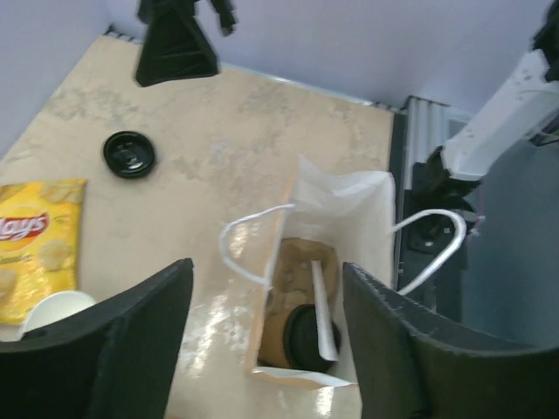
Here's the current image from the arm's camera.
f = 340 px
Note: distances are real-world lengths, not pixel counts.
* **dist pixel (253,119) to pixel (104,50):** 38.1 centimeters
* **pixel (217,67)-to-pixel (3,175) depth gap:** 30.8 centimeters
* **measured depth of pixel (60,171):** 61.0 centimeters
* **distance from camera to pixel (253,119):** 72.3 centimeters
